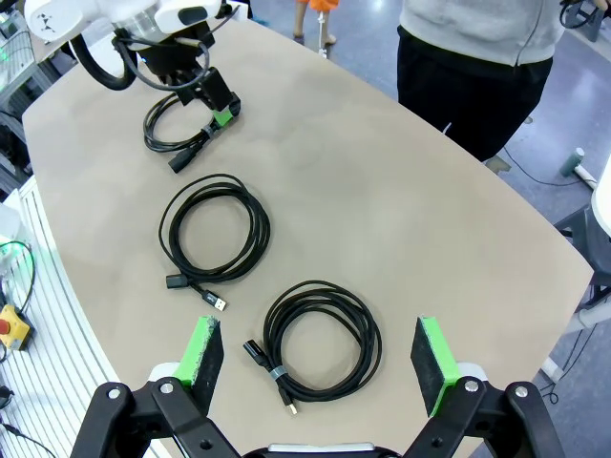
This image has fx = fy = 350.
Is the camera more than 0.72 meters away from point (254,162)?

No

What is the depth value of point (462,156), in meters?

It's about 0.477 meters away.

Quick one: point (296,32) or point (324,209), which is farther out from the camera?

Point (296,32), I'd say.

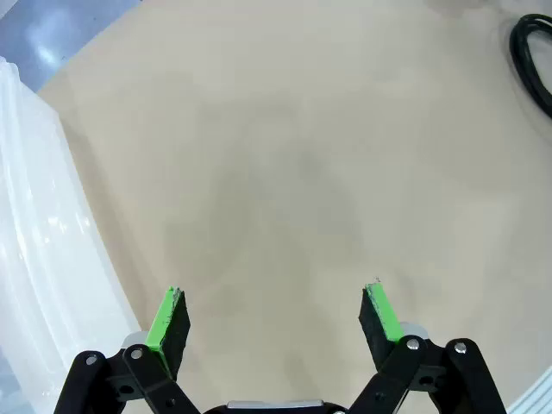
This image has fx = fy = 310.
Is the camera more than 0.44 meters away from point (415,153)?

No

What is the depth value of point (281,389), in meters?

It's about 0.231 meters away.

Quick one: point (469,175) or point (141,116), which is farther out from the camera?

Point (141,116), I'd say.

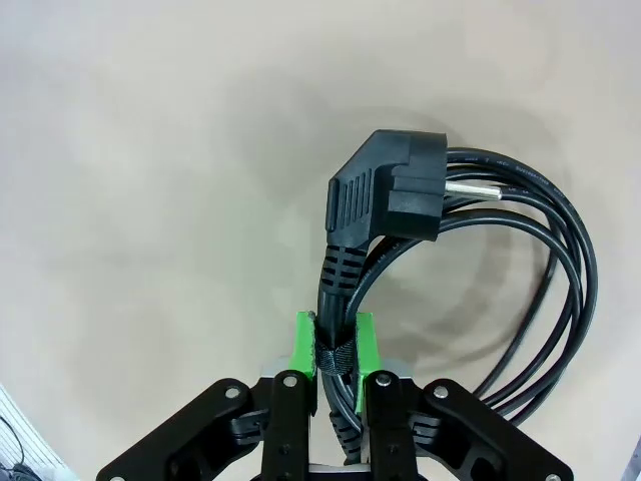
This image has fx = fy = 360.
Is the camera more than 0.3 meters away from point (388,123)?

No

What is the depth value of point (208,29), in meters?

It's about 0.145 meters away.

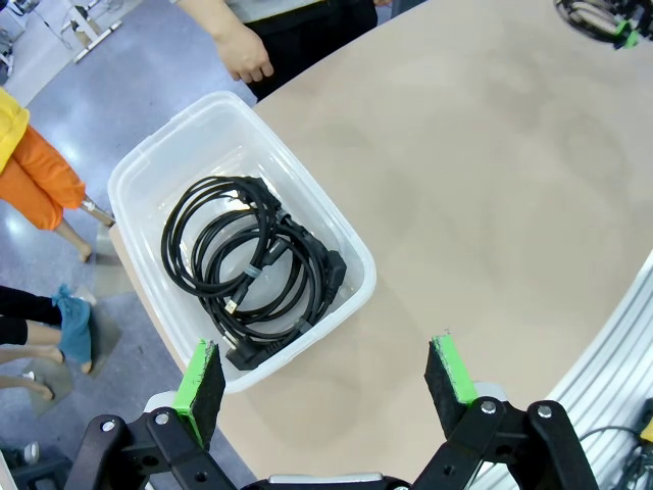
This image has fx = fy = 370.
Is the camera more than 0.19 meters away from point (292,334)?

Yes

What is the depth value of point (185,91), in meters?

It's about 1.817 meters away.

